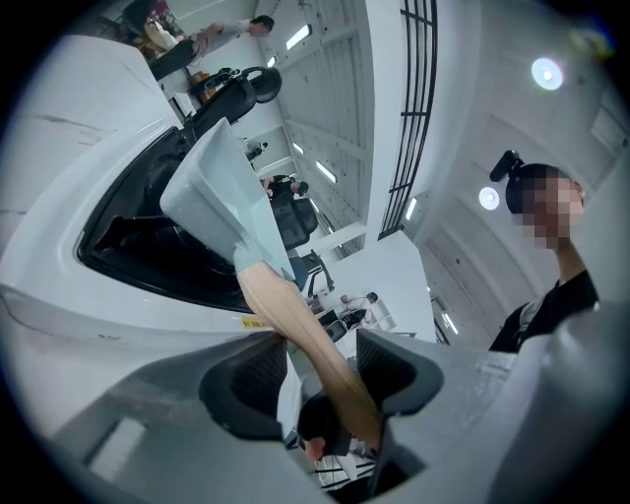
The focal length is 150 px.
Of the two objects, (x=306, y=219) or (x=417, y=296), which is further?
(x=417, y=296)

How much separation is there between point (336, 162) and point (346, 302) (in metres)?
3.360

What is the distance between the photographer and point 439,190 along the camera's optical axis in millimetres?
3210

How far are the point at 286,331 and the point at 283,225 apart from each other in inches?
52.88

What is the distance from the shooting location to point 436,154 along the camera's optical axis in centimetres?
243.4

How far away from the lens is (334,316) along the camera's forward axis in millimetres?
2688

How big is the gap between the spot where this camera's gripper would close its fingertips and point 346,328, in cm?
284.7

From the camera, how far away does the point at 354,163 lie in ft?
9.140

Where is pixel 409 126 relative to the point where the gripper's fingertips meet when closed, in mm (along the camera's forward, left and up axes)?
(1600, -1453, 2087)

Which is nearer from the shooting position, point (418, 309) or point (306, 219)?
point (306, 219)

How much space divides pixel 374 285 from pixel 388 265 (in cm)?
69.4

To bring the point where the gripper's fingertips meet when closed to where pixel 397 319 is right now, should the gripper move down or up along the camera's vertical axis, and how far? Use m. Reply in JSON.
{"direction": "down", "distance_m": 1.429}

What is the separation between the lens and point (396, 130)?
156.6 cm

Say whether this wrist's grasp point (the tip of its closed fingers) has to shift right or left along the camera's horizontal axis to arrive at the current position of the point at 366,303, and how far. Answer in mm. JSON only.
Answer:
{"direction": "right", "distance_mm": 971}

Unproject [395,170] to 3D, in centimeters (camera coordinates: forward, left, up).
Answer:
(242.3, -147.8, 157.8)

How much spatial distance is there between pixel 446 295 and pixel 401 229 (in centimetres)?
418.0

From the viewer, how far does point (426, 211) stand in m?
4.083

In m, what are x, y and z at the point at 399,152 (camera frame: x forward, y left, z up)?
(2.092, -1.418, 1.766)

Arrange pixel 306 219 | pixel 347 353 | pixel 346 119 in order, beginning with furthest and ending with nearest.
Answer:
pixel 347 353 > pixel 346 119 > pixel 306 219

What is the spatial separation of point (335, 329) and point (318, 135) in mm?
4418

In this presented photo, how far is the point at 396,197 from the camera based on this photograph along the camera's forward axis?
120.25 inches

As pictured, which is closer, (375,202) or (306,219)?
(306,219)

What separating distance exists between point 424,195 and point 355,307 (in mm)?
4041

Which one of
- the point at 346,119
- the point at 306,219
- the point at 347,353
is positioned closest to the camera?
the point at 306,219

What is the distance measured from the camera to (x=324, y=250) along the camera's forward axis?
3335 mm

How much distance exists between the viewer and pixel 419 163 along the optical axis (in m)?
2.550

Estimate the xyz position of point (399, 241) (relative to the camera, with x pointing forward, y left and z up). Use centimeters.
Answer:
(393.6, -234.1, 34.2)
